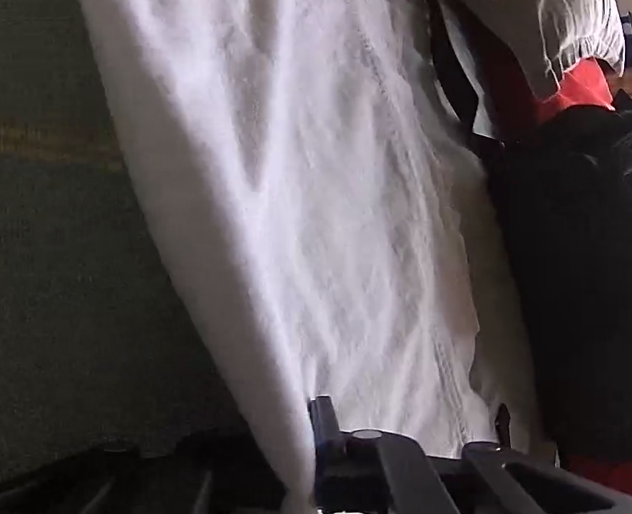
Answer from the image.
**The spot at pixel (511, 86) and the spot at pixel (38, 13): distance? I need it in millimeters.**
518 millimeters

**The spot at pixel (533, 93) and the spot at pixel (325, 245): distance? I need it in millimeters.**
407 millimeters

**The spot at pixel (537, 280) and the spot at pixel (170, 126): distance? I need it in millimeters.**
438 millimeters

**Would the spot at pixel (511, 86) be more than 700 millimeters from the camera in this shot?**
no

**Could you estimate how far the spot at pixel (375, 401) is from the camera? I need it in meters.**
0.200 meters

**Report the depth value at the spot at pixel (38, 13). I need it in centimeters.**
11.5 centimeters

